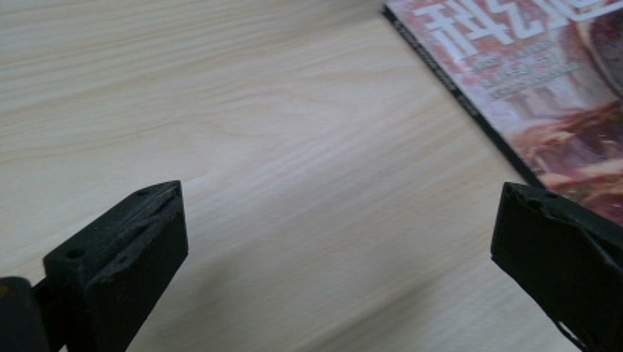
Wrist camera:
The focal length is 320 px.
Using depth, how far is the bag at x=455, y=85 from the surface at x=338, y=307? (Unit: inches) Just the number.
bag not found
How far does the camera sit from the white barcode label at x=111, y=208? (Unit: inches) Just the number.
no white barcode label in this image
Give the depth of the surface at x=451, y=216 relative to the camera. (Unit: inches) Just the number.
4.9
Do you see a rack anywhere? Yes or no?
no
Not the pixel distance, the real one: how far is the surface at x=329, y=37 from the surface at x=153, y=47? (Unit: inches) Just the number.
3.4
